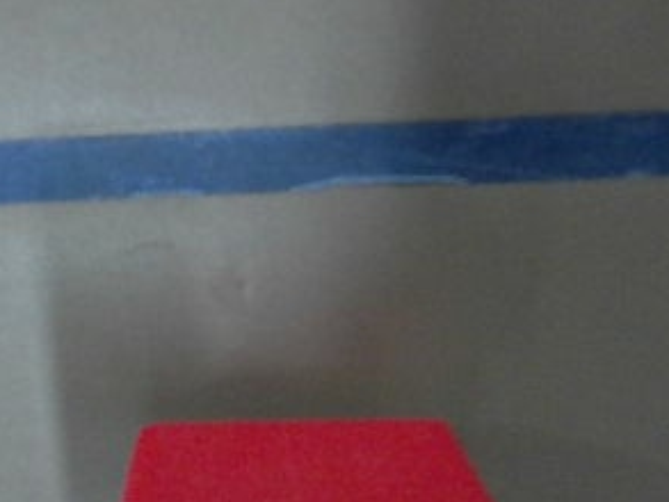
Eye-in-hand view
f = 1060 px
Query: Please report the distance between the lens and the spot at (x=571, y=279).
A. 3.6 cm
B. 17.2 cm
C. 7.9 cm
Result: B.
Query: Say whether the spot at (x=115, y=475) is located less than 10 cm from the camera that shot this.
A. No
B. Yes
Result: A.
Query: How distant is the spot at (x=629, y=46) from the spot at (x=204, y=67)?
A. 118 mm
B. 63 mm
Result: B.
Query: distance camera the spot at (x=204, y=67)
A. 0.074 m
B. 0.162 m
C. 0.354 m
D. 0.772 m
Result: B.
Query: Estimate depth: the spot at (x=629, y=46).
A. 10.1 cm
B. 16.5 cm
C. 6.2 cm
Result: B.
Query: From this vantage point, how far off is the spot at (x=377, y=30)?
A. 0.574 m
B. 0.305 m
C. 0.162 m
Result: C.
